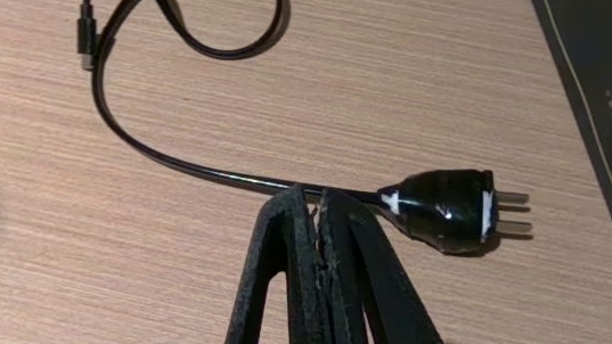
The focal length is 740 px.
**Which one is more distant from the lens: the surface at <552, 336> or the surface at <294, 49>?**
The surface at <294, 49>

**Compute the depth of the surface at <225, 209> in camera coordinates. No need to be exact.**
Approximately 30 centimeters

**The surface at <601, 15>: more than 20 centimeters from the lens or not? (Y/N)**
Y

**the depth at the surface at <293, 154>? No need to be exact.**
Approximately 32 centimeters

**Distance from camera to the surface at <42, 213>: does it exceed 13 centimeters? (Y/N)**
Y

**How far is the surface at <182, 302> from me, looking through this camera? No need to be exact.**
Approximately 27 centimeters

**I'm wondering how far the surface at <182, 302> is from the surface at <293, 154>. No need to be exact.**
Approximately 8 centimeters

